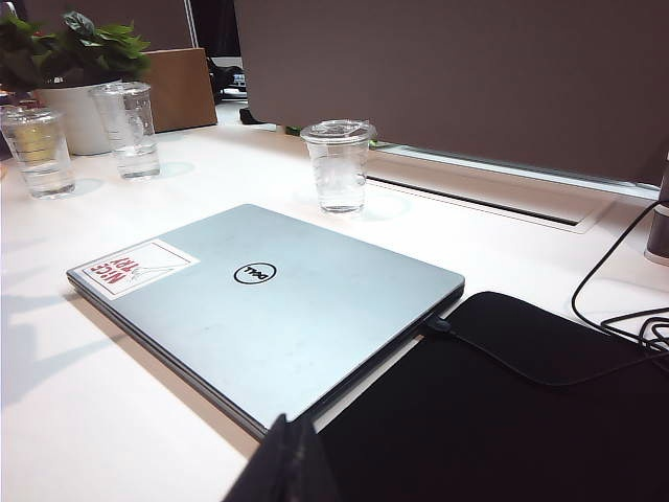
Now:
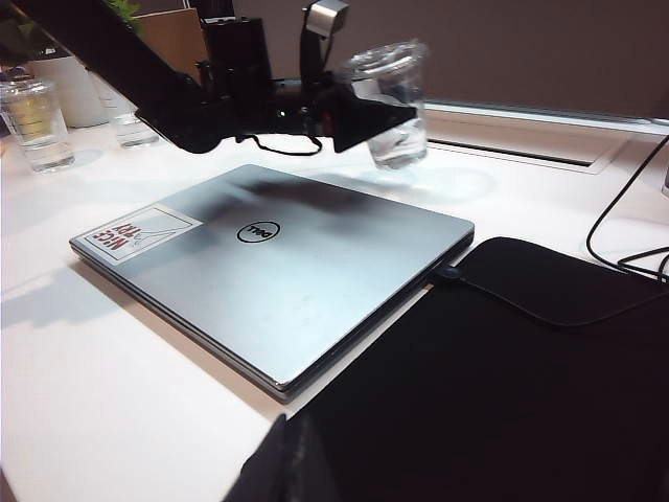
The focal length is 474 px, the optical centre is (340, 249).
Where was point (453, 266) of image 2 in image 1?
[443, 318]
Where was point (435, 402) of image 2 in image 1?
[422, 457]
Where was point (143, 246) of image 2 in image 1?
[140, 281]
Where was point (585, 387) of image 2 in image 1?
[567, 448]
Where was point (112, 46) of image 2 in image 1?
moved
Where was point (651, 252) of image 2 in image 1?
[633, 315]
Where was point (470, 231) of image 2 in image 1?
[461, 284]
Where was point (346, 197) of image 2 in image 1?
[341, 243]
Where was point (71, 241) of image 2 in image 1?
[68, 272]
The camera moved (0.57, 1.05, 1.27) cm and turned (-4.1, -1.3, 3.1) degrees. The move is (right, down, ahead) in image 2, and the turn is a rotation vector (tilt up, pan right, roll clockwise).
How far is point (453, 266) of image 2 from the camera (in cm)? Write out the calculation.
Same point in image 1: (443, 318)
Lens distortion: small
With the camera's turn undone = (443, 318) rotated by (4.1, 1.3, -3.1) degrees = (456, 278)
Parallax in y = 278 − 266 = 12 px
Pixels from centre = 278 − 249 = 29 px
Depth = (focal length × move down − pixels from centre × move ahead) ÷ parallax = (474 × 1.05 − 29 × 1.27) ÷ 12 = (497.7 − 36.83) ÷ 12 = 460.87 ÷ 12 = 38.4 cm
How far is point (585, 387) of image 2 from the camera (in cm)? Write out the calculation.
Same point in image 1: (567, 448)
Lens distortion: small
With the camera's turn undone = (567, 448) rotated by (4.1, 1.3, -3.1) degrees = (584, 399)
Parallax in y = 399 − 387 = 12 px
Pixels from centre = 399 − 249 = 150 px
Depth = (focal length × move down − pixels from centre × move ahead) ÷ parallax = (474 × 1.05 − 150 × 1.27) ÷ 12 = (497.7 − 190.5) ÷ 12 = 307.2 ÷ 12 = 25.6 cm
